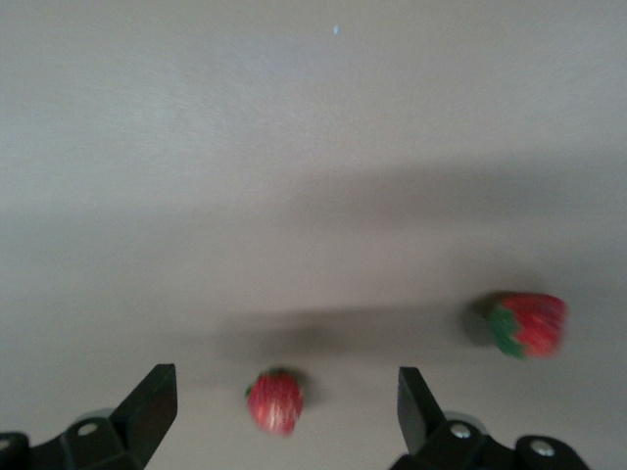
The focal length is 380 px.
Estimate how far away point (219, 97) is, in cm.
19.5
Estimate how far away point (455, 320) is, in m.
0.212
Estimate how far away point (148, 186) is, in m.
0.209
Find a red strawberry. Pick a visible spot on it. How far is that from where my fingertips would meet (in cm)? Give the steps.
Where the fingertips would meet: at (291, 374), depth ≈ 16.4 cm
Red strawberry: at (275, 396), depth ≈ 21.1 cm
Ahead = object depth - fingertip depth = 21.1 - 16.4 = 4.7 cm
Right of the fingertips ≈ -1.2 cm
Down from the fingertips ≈ 2.9 cm
Total distance = √(ahead² + right² + down²) = √(4.7² + (-1.2)² + 2.9²) = 5.7 cm
